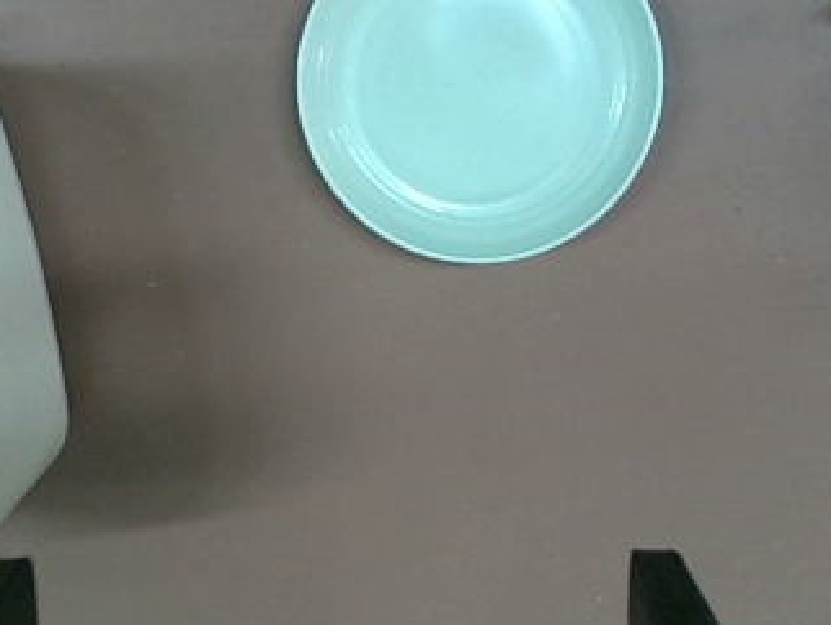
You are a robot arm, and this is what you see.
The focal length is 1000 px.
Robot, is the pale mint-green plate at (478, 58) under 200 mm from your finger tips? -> No.
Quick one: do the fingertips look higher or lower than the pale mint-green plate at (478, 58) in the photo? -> Lower.
